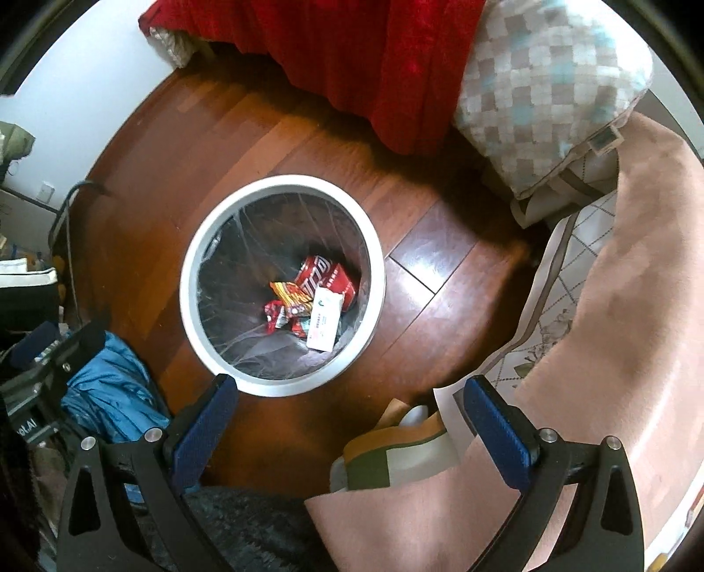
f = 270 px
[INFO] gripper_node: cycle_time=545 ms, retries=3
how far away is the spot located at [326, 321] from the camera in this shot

43.3 centimetres

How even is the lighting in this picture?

It's uneven, with a bright glare on part of the floor and dark shadows elsewhere.

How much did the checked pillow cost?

Can't tell from a photo.

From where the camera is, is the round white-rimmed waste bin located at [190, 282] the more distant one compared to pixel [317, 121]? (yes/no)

No

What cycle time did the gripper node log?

545 ms

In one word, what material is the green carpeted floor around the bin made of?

Wood

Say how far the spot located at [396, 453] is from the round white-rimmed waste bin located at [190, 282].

31.5 centimetres

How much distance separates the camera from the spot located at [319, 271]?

45.1 centimetres

